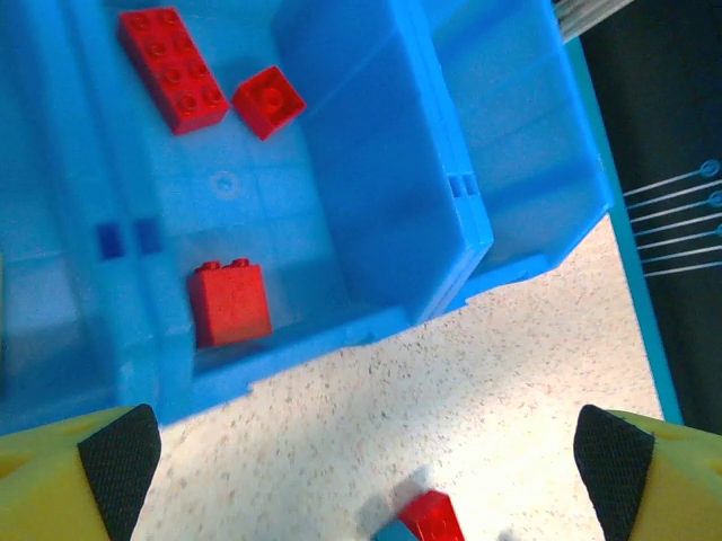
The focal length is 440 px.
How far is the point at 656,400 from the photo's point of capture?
0.515 meters

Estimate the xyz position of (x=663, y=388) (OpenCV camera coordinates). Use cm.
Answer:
(37.9, 14.8, 54.3)

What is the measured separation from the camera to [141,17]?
235mm

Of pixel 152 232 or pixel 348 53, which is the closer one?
pixel 152 232

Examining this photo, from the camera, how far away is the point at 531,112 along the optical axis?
1.078 ft

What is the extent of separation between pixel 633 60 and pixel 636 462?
642 millimetres

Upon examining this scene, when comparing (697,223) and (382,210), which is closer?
(382,210)

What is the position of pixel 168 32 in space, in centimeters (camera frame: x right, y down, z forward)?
(-10.8, -13.3, 24.4)

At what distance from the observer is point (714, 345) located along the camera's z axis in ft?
1.711

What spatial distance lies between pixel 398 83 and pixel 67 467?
0.212m

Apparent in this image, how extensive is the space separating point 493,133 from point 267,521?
318 mm

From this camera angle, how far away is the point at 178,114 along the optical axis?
0.239 metres

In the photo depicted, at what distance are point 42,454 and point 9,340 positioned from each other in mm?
165

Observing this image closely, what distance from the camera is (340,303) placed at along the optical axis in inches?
11.64

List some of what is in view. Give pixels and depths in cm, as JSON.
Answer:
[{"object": "red brick", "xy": [434, 517], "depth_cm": 28.2}]

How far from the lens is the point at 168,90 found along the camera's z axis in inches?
9.40

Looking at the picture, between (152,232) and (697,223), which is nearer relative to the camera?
(152,232)

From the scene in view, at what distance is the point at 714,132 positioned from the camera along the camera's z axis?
0.498 metres
